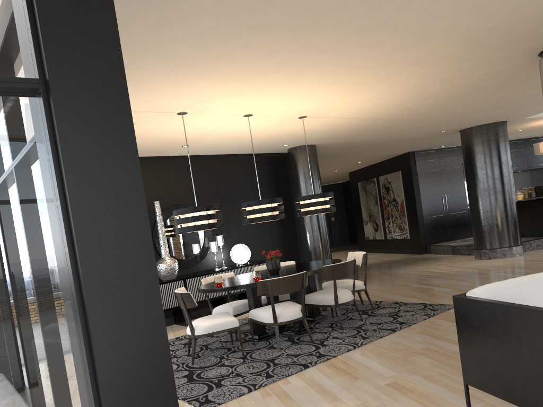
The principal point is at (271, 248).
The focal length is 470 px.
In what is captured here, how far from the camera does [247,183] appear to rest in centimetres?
863

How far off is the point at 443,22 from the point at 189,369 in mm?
3919

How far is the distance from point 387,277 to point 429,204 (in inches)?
161

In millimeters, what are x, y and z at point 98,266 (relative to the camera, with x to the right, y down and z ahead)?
(-675, 70, 1831)

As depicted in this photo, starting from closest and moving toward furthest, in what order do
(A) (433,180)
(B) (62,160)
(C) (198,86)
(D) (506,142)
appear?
(B) (62,160) < (C) (198,86) < (D) (506,142) < (A) (433,180)

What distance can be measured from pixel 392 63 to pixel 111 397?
4.01 metres

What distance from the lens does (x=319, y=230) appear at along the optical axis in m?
8.75

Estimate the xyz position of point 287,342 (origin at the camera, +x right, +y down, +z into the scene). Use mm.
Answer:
(178, 1071, 5312)

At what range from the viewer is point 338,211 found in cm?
2020

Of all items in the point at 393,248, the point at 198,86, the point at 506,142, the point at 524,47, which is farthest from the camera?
the point at 393,248

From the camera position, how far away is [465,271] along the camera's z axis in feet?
28.3

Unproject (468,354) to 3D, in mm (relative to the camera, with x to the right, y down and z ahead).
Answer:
(1232, 663, 2927)

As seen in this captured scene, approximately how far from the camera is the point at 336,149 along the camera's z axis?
991cm

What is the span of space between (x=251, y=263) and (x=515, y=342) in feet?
18.6

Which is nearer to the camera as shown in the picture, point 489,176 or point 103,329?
point 103,329

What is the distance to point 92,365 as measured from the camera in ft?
6.11

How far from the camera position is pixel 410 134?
928cm

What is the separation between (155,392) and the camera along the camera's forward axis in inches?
76.4

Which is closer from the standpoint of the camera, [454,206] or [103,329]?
[103,329]

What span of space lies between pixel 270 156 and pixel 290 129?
203cm

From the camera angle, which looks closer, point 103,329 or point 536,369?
point 103,329

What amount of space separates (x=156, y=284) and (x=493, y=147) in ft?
30.1

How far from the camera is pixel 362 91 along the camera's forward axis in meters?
5.44
